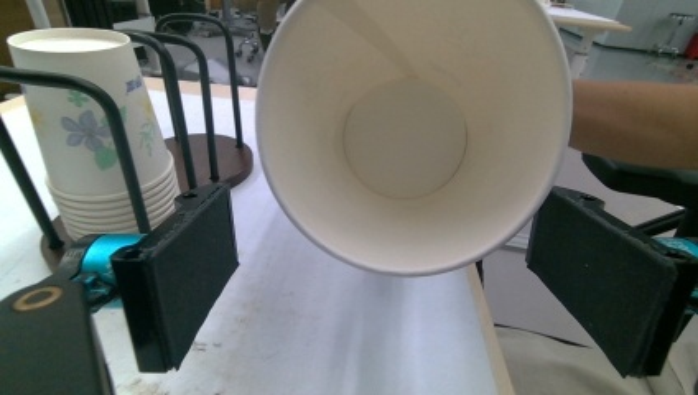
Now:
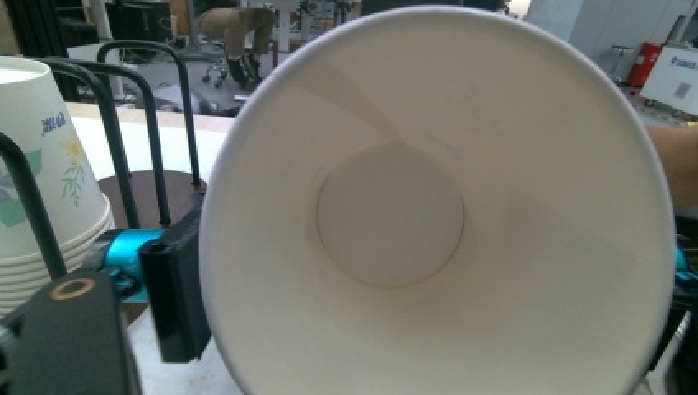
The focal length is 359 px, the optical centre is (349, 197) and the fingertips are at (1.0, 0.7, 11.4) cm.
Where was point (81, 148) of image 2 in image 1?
[152, 108]
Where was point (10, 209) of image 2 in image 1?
[103, 155]
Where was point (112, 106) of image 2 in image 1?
[174, 71]
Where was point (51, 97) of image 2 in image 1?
[131, 63]
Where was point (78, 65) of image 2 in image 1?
[148, 35]
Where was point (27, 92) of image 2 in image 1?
[113, 58]
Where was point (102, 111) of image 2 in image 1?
[165, 75]
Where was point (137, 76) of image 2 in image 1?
[193, 45]
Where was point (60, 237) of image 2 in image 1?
[140, 180]
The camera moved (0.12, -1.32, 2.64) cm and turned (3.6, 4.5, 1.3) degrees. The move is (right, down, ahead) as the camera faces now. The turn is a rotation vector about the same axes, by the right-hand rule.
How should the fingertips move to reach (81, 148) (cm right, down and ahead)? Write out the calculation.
Match in image 1: (152, 108)
Lens distortion: small
Without the rotation = (152, 108) rotated by (-3.6, -4.5, -1.3) degrees = (115, 133)
Shift in x = 115 - 81 = 34 px
Pixels from centre = 115 - 349 = -234 px
Depth = (focal length * move right - pixels from centre * move ahead) / shift = (359 * 0.12 - (-234) * 2.64) / 34 = (43.08 - (-617.76)) / 34 = 660.84 / 34 = 19.4 cm
Right of the camera: about -14.7 cm
Down from the camera: about -2.7 cm
From the fingertips = (right, down, depth) - fingertips = (-14.7, -2.7, 19.4) - (1.0, 0.7, 11.4) = (-15.7, -3.4, 8.0) cm
Between the fingers? no
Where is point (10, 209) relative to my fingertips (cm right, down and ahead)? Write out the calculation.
Match in image 1: (103, 155)
Lens distortion: small
Without the rotation = (103, 155) rotated by (-3.6, -4.5, -1.3) degrees = (60, 182)
Shift in x = 60 - 10 = 50 px
Pixels from centre = 60 - 349 = -289 px
Depth = (focal length * move right - pixels from centre * move ahead) / shift = (359 * 0.12 - (-289) * 2.64) / 50 = (43.08 - (-762.96)) / 50 = 806.04 / 50 = 16.1 cm
Right of the camera: about -15.4 cm
Down from the camera: about 0.6 cm
From the fingertips = (right, down, depth) - fingertips = (-15.4, 0.6, 16.1) - (1.0, 0.7, 11.4) = (-16.4, -0.1, 4.7) cm
Between the fingers? no
